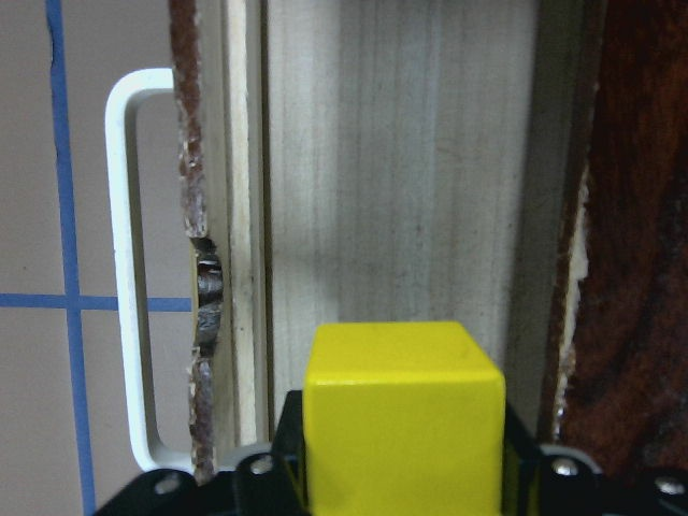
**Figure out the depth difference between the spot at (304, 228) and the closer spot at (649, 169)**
~6.1 cm.

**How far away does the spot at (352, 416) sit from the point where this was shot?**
~12.4 cm.

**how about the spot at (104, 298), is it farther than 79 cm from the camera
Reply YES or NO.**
NO.

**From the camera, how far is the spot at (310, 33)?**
~18.3 cm.

